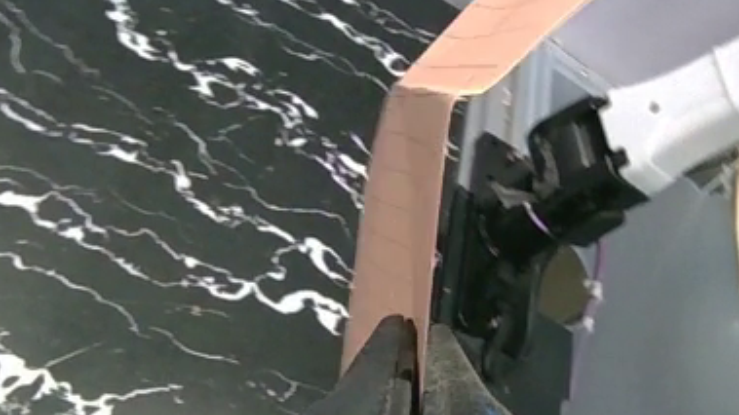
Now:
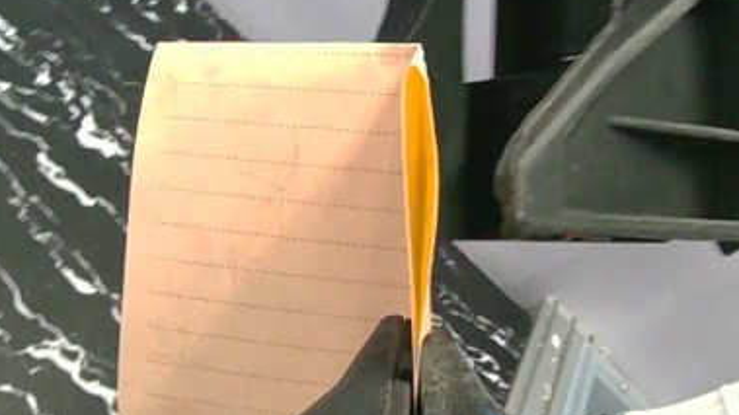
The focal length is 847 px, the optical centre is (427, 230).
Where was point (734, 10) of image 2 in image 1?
moved
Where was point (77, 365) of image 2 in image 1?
out of view
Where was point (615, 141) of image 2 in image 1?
out of view
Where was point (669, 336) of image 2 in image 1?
[624, 10]
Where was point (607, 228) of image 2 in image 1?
moved
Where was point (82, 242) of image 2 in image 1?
out of view
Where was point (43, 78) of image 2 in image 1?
out of view
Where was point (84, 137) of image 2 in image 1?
out of view
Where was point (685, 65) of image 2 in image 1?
out of view
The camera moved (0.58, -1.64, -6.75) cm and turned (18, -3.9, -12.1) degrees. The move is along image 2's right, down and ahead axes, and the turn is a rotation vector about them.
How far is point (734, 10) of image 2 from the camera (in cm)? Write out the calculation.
Match in image 1: it moved, so can't triangulate
Estimated depth ≈ 20.4 cm
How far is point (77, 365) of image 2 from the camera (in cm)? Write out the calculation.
Match in image 1: out of view, so can't triangulate
Estimated depth ≈ 53.7 cm
